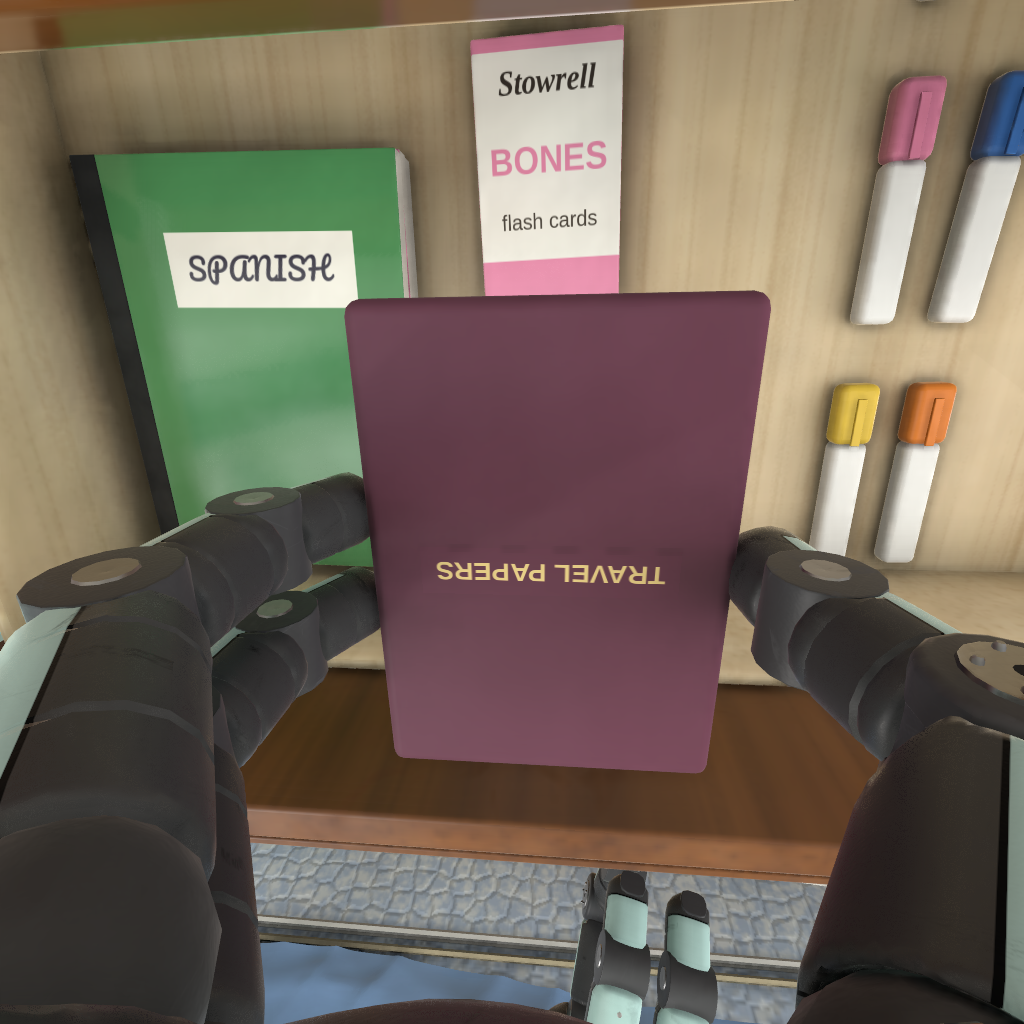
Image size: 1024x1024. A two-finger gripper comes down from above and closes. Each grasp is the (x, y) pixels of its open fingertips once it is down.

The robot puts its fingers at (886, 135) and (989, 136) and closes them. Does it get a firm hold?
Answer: No

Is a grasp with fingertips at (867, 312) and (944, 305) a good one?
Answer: No

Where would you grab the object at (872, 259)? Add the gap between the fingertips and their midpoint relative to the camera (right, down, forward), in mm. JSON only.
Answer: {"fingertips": [[847, 214], [927, 212]], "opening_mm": 41, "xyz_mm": [204, -162, 283]}

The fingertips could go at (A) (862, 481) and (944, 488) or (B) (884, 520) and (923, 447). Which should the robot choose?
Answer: A

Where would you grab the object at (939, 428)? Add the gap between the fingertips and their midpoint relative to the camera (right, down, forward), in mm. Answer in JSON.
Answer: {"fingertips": [[872, 473], [941, 473]], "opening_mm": 41, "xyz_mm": [249, -24, 329]}

